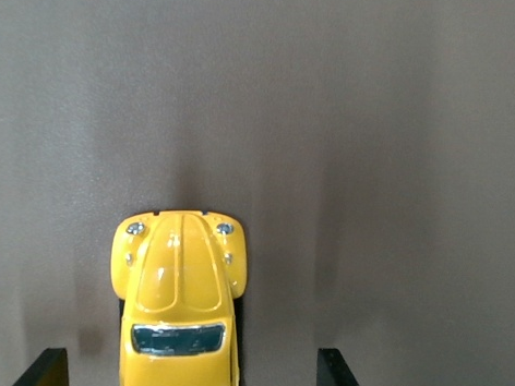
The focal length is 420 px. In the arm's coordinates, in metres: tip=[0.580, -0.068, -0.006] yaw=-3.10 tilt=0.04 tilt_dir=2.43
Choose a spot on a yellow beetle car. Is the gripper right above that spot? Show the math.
Yellow beetle car: at (181, 340)
Going straight down, the gripper lands at: (194, 357)
Gap right in the image ~ -0.002 m
Gap up in the image ~ 0.019 m
Image right, in the arm's axes = (cos(yaw), sin(yaw)) = (cos(-3.10), sin(-3.10)) = (-0.999, -0.042)
Image up, in the arm's axes = (-sin(yaw), cos(yaw)) = (0.042, -0.999)
Move = gap right * image right + gap up * image up = -0.002 * (-0.999, -0.042) + 0.019 * (0.042, -0.999) = (0.003, -0.019) m
New position = tip + move = (0.580, -0.068) + (0.003, -0.019) = (0.583, -0.087) m
Distance to move = sqrt(0.003**2 + (-0.019)**2) = 0.019 m
Lined up (within 0.02 m)? 0.019 < 0.02, so yes
